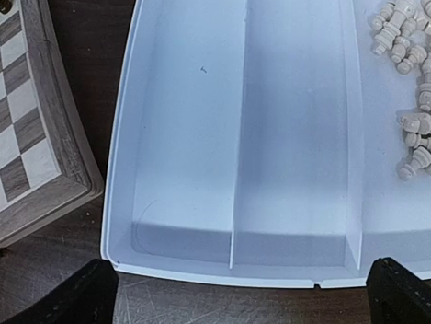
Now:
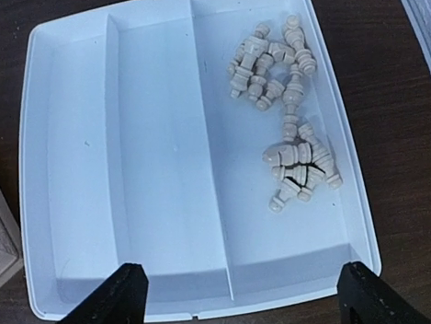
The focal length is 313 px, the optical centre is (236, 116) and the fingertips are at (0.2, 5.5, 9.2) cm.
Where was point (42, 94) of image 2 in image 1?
[155, 7]
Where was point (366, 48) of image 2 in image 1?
out of view
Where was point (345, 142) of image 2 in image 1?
out of view
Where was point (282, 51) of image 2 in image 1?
[426, 19]
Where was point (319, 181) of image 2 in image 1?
out of view
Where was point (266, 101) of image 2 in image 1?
[410, 64]
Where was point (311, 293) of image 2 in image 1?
[425, 272]
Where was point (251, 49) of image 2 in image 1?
[405, 8]
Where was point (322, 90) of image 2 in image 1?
out of view
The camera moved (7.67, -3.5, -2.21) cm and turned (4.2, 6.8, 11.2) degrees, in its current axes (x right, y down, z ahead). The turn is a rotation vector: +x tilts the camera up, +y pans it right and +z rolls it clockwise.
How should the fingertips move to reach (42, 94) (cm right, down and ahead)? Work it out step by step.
In image 1: (155, 7)
Lens distortion: too large to triangulate
Depth by eye ≈ 26.3 cm
Right of the camera ≈ -18.9 cm
Down from the camera ≈ -2.1 cm
Offset = (right, down, depth) - fingertips = (-18.9, -2.1, 26.3) - (0.2, 5.5, 9.2) = (-19.1, -7.6, 17.1) cm
If I closed now, would that point be between the fingertips? no
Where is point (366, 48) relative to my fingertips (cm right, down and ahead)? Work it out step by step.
In image 1: out of view, so can't triangulate
Depth by eye ≈ 29.3 cm
Right of the camera ≈ 13.1 cm
Down from the camera ≈ -6.9 cm
Offset = (right, down, depth) - fingertips = (13.1, -6.9, 29.3) - (0.2, 5.5, 9.2) = (12.9, -12.4, 20.1) cm
If I closed now, would that point be between the fingertips? no
